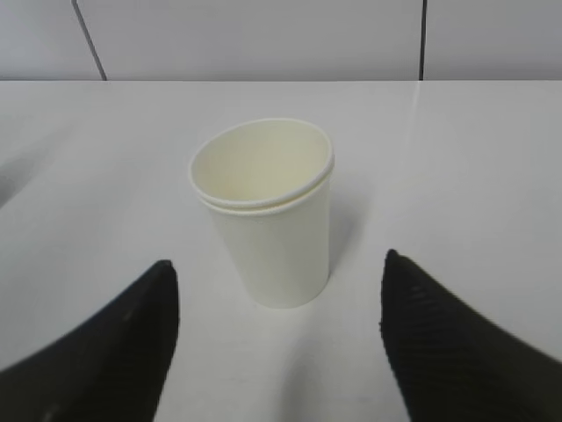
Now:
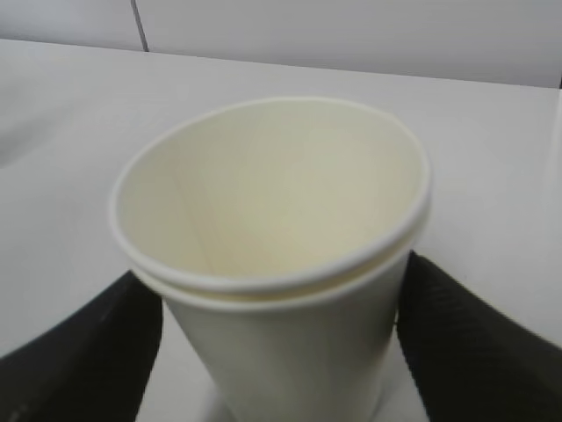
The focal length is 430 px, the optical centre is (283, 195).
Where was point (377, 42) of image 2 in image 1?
[292, 58]
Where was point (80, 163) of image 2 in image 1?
[86, 176]
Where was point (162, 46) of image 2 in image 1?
[117, 72]
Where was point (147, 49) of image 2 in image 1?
[105, 78]
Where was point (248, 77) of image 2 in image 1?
[199, 94]
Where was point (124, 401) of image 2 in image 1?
on the gripper
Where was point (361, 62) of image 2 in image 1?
[283, 74]
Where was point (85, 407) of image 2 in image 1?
on the gripper
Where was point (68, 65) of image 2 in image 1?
[38, 99]
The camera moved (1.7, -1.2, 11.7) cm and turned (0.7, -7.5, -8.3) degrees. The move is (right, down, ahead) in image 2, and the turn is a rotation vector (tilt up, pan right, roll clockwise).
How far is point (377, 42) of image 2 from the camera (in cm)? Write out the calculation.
Match in image 1: (292, 58)
Lens distortion: small
Without the rotation = (292, 58) rotated by (-0.7, 7.5, 8.3) degrees = (368, 69)
Shift in y = 69 − 42 = 27 px
Pixels from centre = 69 − 195 = -126 px
Depth = (focal length × move down − pixels from centre × move ahead) / shift = (430 × (-1.2) − (-126) × 11.7) / 27 = (-516 − (-1474.2)) / 27 = 958.2 / 27 = 35.5 cm
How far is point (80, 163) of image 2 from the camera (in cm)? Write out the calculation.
Match in image 1: (86, 176)
Lens distortion: small
Without the rotation = (86, 176) rotated by (-0.7, 7.5, 8.3) degrees = (155, 159)
Shift in x = 155 − 80 = 75 px
Pixels from centre = 155 − 283 = -128 px
Depth = (focal length × move right − pixels from centre × move ahead) / shift = (430 × 1.7 − (-128) × 11.7) / 75 = (731 − (-1497.6)) / 75 = 2228.6 / 75 = 29.7 cm
